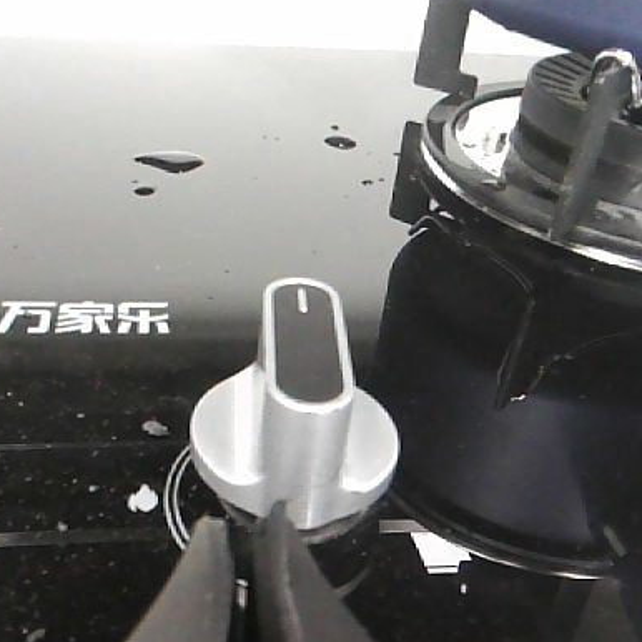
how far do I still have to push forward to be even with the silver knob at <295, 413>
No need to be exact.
The silver knob at <295, 413> lies ahead of the gripper tips, along the gripper axis, by 0.03 m.
